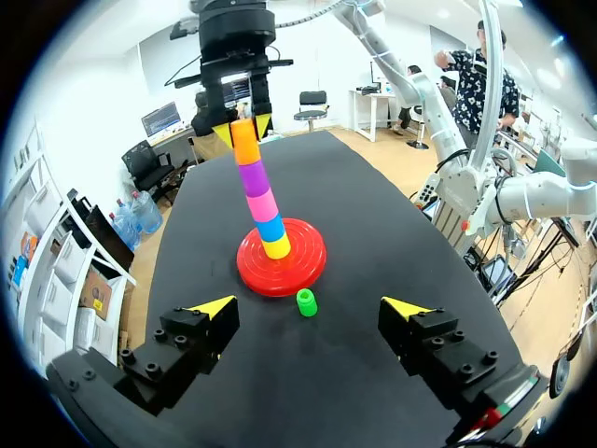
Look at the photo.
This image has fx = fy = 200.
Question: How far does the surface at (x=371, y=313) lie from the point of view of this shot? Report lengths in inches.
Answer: Around 11.1 inches.

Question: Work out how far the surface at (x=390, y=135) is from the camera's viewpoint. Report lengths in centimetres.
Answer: Somewhere near 248.2 centimetres.

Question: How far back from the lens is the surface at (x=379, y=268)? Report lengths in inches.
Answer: 13.3 inches or so.

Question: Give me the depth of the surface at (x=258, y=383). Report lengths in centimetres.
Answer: The depth is 21.6 centimetres.

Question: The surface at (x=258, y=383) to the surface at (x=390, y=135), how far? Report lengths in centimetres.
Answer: Best guess: 304.9 centimetres.

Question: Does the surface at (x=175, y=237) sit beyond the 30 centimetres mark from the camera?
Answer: yes

